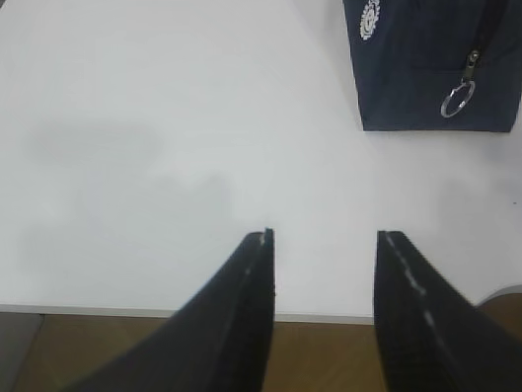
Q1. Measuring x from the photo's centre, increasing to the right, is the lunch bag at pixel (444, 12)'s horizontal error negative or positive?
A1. positive

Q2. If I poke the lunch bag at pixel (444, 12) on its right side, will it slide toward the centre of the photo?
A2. yes

